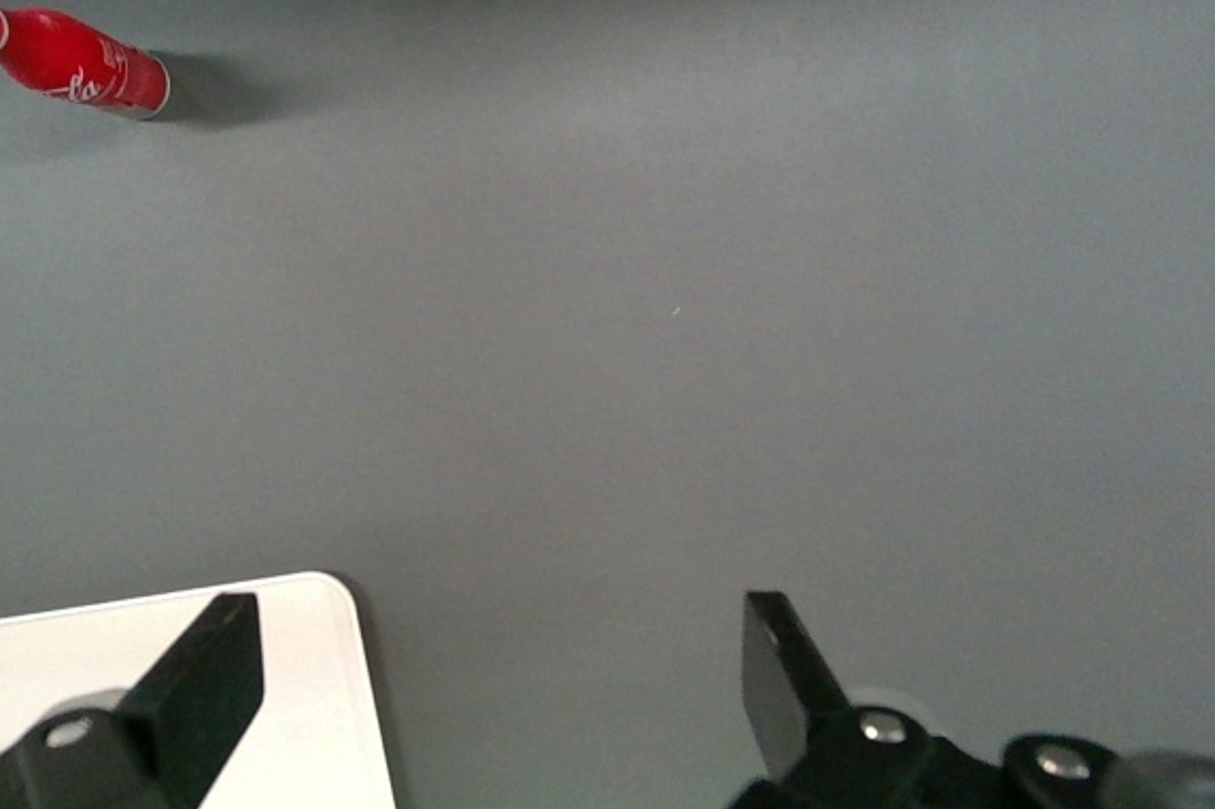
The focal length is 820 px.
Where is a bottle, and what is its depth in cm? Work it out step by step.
Position in the image: (56, 54)
Endpoints: (37, 90), (62, 14)
Size in the image = sqrt((62 - 37)**2 + (90 - 14)**2) = 80 px
Physical size ~ 5.0 cm
Depth = focal length * physical size / size in the image = 820 * 5.0 / 80 = 51.2 cm
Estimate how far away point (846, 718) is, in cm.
9.7
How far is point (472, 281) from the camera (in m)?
0.627
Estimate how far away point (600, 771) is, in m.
0.666
